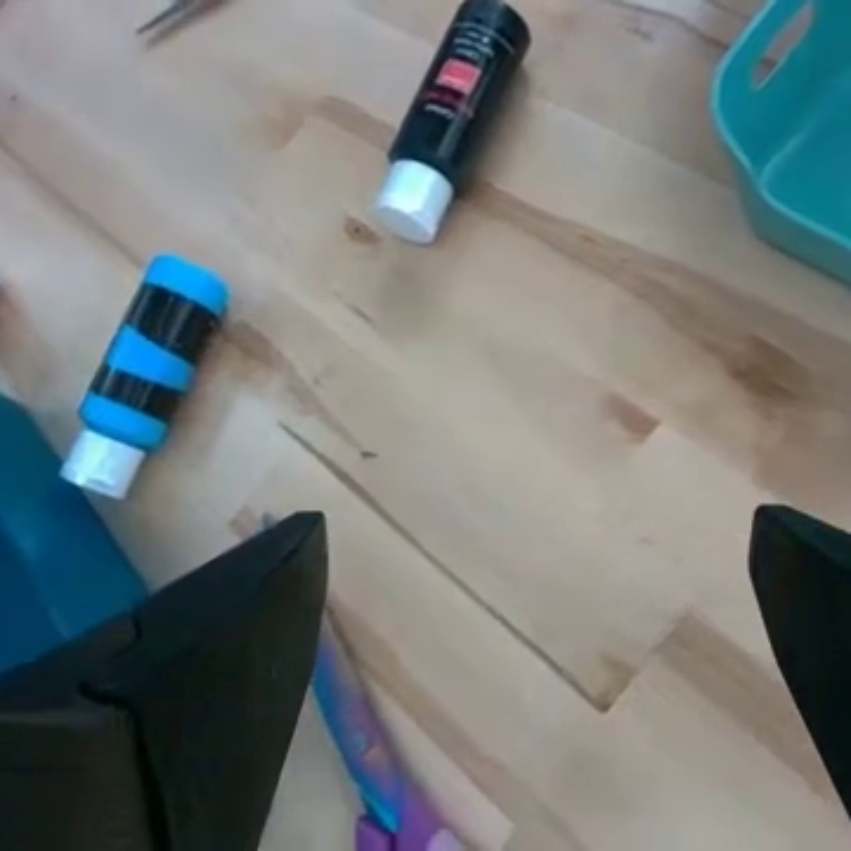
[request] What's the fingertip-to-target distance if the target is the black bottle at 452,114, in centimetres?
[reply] 23.5 centimetres, roughly.
